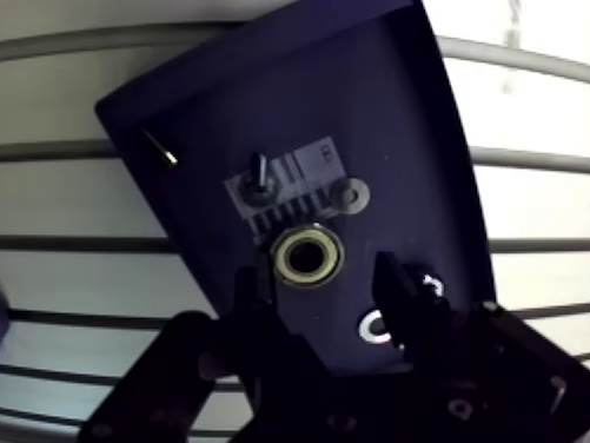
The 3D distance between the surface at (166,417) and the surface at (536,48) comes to 213 millimetres.
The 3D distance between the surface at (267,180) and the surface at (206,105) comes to 40 millimetres.
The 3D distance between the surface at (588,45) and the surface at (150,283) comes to 259 millimetres.
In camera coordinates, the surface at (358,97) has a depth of 182 millimetres.
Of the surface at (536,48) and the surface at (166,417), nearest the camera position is the surface at (166,417).
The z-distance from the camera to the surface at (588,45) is 183 millimetres.
